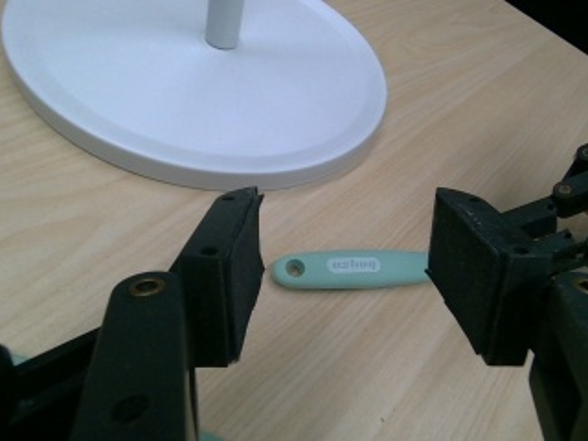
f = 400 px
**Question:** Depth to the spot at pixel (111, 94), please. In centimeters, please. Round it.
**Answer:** 19 centimeters

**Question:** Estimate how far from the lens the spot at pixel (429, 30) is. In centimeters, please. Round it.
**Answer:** 34 centimeters

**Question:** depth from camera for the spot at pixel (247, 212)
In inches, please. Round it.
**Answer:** 4 inches

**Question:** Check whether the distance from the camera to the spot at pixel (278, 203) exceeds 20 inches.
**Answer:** no

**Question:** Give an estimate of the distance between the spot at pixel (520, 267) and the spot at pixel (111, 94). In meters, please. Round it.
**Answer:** 0.19 meters

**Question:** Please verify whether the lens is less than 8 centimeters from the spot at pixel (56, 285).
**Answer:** no

